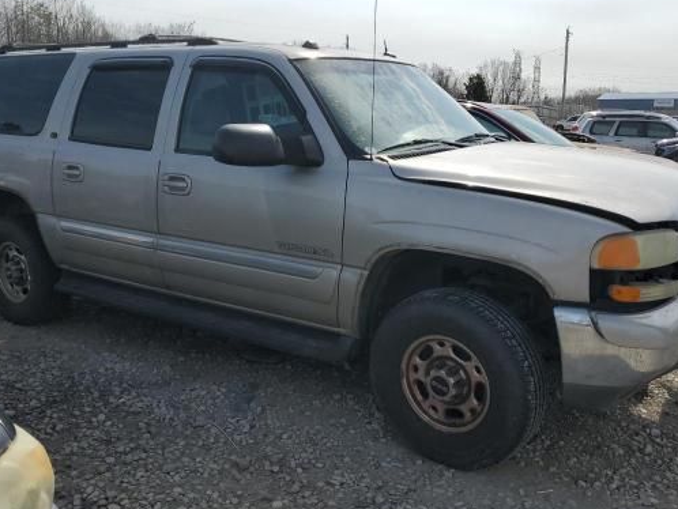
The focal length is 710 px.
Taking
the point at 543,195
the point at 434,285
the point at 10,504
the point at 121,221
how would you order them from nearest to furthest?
the point at 10,504
the point at 543,195
the point at 434,285
the point at 121,221

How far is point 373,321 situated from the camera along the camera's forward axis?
3.69 meters

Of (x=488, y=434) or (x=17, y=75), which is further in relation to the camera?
(x=17, y=75)

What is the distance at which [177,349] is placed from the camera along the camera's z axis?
4792mm

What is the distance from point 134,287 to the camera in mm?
4627

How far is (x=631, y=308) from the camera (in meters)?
2.92

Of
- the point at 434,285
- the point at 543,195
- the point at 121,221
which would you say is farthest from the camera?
the point at 121,221

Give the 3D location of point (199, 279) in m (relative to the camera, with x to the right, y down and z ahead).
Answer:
(-0.81, 0.15, 4.13)

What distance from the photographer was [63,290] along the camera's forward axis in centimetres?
492

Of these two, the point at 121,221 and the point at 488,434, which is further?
the point at 121,221

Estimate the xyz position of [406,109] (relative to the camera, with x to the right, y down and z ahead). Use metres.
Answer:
(0.39, -0.83, 4.09)

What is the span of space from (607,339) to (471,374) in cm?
61

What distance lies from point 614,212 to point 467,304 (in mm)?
725

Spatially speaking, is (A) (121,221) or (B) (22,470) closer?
(B) (22,470)

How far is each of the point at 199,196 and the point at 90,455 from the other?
1464 millimetres

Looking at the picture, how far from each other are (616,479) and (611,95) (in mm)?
74341

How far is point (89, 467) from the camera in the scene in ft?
10.9

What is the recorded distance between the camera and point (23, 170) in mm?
4870

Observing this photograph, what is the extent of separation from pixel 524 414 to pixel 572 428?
81 cm

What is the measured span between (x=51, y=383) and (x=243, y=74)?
2142 mm

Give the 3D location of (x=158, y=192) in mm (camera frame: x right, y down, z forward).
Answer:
(-1049, -360, 4147)

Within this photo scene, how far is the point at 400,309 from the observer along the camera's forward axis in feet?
11.0

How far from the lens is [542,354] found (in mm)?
3467
